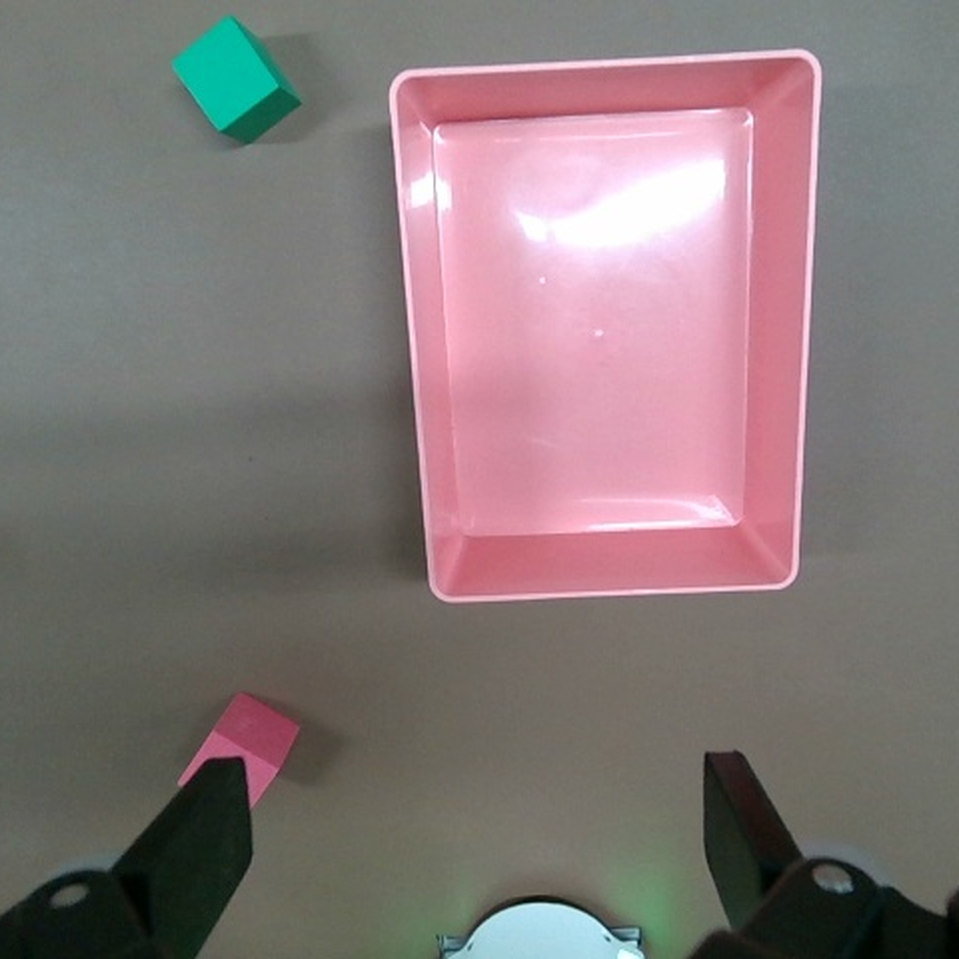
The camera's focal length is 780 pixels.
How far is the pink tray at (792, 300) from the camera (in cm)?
47.2
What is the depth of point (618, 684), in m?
0.636
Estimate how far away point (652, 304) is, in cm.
55.2
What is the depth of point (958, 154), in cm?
52.1
